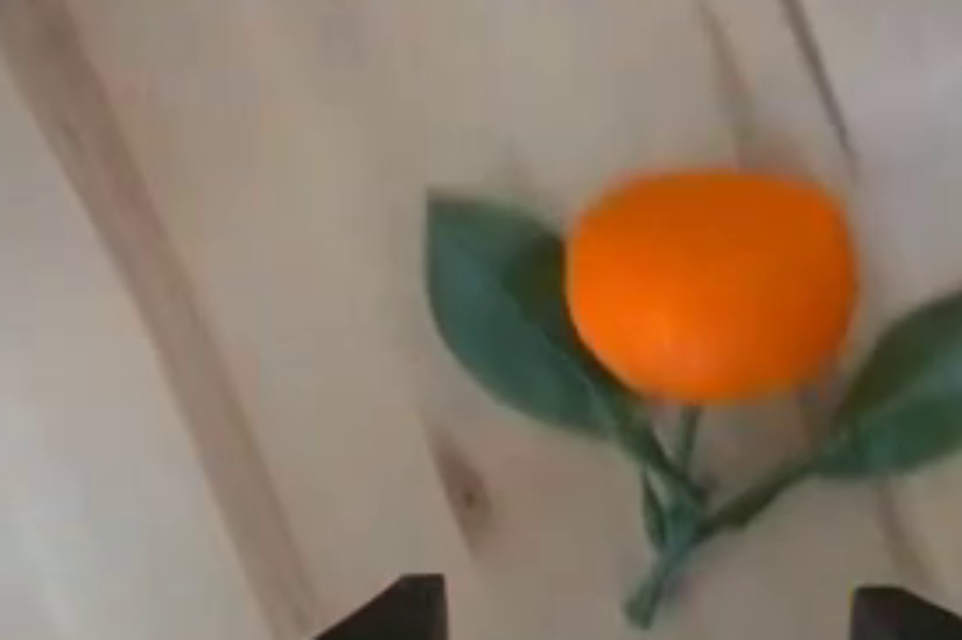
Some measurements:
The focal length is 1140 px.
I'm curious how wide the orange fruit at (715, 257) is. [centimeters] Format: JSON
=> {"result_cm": 4.1}
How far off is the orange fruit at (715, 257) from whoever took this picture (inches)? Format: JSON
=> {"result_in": 6.2}
